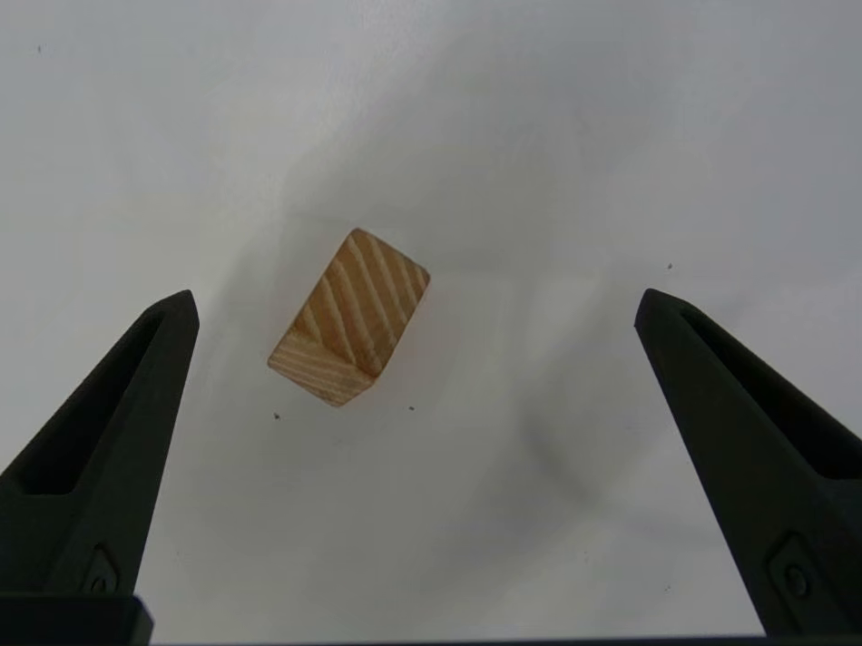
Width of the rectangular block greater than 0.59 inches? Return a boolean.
True

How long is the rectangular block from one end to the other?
Approx. 1.8 inches

